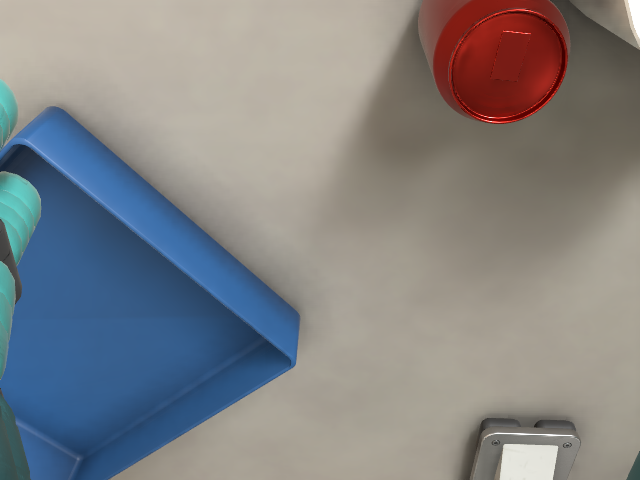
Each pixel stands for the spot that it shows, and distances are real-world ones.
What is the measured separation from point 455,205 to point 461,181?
0.022 meters

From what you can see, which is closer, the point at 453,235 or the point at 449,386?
the point at 453,235

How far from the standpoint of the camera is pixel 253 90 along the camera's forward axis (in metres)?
0.420

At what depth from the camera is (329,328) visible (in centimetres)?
54.6

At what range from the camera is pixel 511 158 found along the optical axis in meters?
0.442

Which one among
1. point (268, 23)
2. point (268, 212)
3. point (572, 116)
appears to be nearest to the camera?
point (268, 23)

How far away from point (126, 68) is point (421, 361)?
1.193 ft

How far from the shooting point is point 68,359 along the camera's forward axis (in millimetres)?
577

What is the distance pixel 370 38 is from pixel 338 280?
0.207m

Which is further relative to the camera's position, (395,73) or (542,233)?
(542,233)

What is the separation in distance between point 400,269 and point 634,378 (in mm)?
263

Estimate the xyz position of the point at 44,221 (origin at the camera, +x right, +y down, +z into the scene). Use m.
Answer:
(-0.226, -0.015, 0.486)

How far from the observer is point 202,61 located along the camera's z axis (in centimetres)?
41.0

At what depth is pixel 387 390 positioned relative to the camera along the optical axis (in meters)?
0.590

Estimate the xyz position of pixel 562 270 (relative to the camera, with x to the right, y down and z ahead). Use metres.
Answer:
(0.204, 0.026, 0.498)

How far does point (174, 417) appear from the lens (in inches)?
22.62

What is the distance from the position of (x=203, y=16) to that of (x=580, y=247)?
0.341 metres

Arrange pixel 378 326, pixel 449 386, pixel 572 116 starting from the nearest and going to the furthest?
pixel 572 116 → pixel 378 326 → pixel 449 386

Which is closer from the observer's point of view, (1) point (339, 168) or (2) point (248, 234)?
(1) point (339, 168)

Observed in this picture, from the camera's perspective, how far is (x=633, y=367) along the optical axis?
0.559m

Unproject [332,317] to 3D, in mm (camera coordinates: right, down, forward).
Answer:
(11, 70, 538)

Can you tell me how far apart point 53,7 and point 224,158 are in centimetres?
15.1

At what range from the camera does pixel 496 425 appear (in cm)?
59.5
